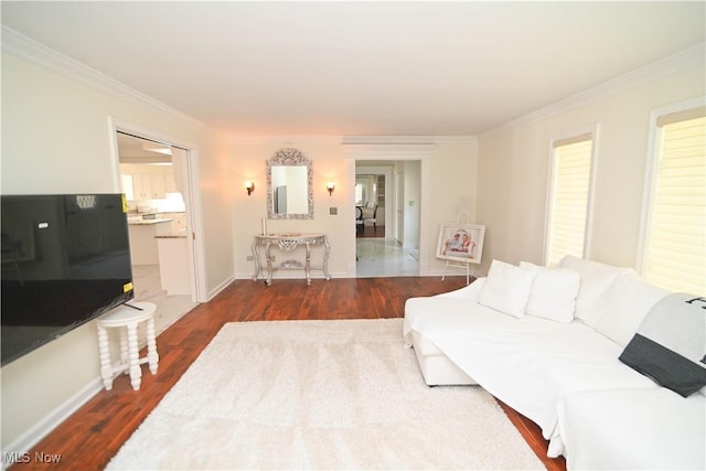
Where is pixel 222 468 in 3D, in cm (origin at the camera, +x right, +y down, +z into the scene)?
(-71, 127, 171)

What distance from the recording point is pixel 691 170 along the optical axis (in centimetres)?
215

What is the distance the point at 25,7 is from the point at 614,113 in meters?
4.04

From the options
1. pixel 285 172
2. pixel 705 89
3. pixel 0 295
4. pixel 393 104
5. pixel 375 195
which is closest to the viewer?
pixel 0 295

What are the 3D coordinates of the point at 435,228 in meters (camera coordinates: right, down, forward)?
(1.48, -0.12, 5.65)

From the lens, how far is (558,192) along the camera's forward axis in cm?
346

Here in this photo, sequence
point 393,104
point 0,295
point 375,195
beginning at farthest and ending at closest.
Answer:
point 375,195 → point 393,104 → point 0,295

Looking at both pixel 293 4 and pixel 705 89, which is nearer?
pixel 293 4

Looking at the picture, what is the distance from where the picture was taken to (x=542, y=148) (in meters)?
3.67

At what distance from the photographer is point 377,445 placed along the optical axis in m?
1.86

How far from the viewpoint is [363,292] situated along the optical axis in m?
4.77

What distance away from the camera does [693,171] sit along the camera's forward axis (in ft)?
7.02

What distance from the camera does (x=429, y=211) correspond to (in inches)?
220

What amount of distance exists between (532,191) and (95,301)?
446 centimetres

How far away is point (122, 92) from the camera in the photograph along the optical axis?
106 inches

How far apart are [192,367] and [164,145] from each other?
95.4 inches

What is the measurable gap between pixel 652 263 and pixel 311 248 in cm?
439

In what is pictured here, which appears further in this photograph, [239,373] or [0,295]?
[239,373]

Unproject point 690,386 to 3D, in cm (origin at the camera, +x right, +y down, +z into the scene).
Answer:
(170, 76, 158)

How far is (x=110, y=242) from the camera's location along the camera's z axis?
227cm

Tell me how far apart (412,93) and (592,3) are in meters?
1.54

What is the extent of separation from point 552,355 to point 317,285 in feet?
12.2
